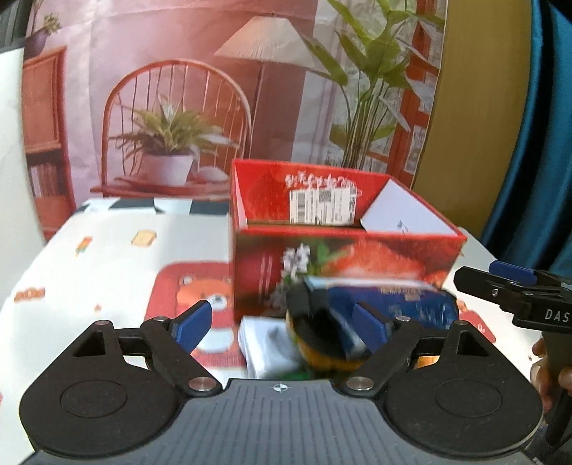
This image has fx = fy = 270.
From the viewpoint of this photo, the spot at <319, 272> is 27.2 cm away.
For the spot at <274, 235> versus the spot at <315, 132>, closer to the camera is the spot at <274, 235>.
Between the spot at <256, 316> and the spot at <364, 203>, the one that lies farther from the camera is the spot at <364, 203>.
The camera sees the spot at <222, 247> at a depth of 41.9 cm.
